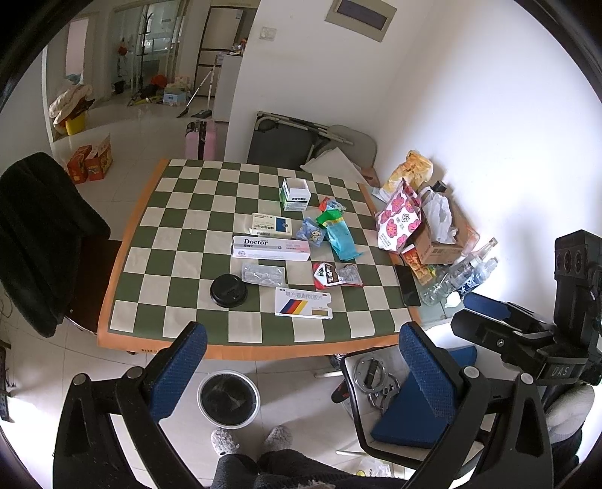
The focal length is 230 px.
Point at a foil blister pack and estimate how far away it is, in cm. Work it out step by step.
Location: (263, 275)
Endpoints: (241, 272), (285, 278)
Size in pixels = √((285 − 241)² + (278 − 272)²) = 44 px
Real size ≈ 11.7 cm
Distance from the camera = focal length × real size / size in pixels = 230 × 11.7 / 44 = 61.2 cm
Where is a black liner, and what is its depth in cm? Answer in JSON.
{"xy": [228, 400], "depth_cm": 84.5}
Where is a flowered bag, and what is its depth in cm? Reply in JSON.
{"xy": [401, 222], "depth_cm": 74.0}
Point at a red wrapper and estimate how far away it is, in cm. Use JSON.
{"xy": [336, 275], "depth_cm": 66.8}
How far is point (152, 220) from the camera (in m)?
0.574
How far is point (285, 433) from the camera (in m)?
0.899
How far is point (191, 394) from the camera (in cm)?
89.9
